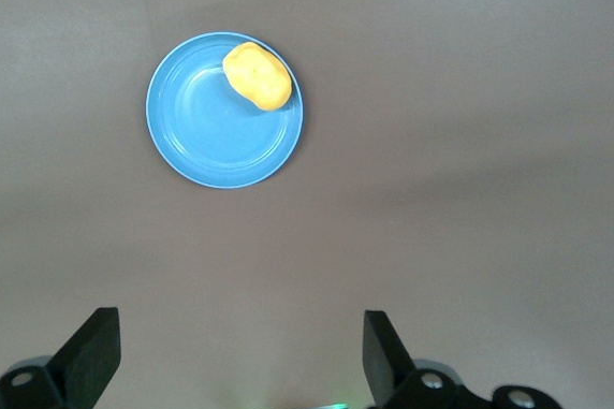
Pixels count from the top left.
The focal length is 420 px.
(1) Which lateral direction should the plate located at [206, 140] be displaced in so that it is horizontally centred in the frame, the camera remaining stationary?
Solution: right
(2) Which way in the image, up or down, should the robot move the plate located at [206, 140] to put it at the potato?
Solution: up
